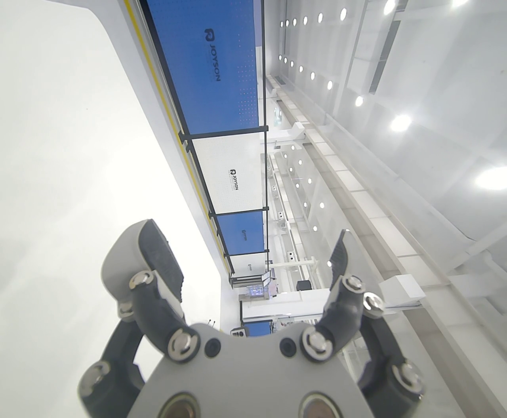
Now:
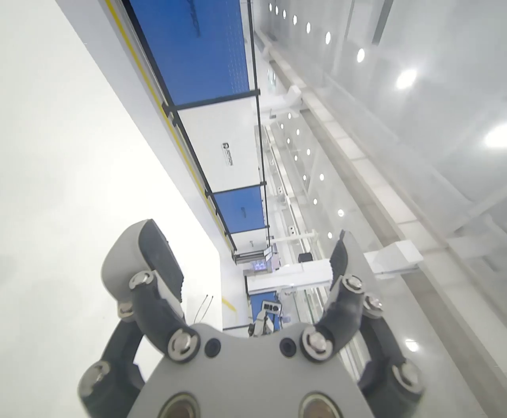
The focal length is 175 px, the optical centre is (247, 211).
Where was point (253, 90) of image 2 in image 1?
[262, 126]
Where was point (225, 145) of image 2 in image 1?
[232, 171]
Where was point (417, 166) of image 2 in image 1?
[414, 201]
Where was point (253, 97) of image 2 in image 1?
[262, 132]
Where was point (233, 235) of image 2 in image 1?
[232, 257]
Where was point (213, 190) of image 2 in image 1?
[216, 211]
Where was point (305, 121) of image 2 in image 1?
[308, 153]
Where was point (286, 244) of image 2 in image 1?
[284, 270]
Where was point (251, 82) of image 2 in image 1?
[261, 119]
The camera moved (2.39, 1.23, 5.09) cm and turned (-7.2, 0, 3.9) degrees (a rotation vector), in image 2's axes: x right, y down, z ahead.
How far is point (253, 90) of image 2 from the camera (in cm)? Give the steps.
Same point in image 1: (262, 126)
Lens distortion: small
Without the rotation = (262, 126) rotated by (7.2, 0, -3.9) degrees = (256, 96)
Disparity in y = 96 - 90 = 6 px, too small to triangulate
Depth by eye ≈ 142.1 cm
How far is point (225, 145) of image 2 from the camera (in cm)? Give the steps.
Same point in image 1: (232, 171)
Lens distortion: small
Without the rotation = (232, 171) rotated by (7.2, 0, -3.9) degrees = (228, 148)
Disparity in x = 228 - 225 = 3 px, too small to triangulate
Depth by eye ≈ 176.5 cm
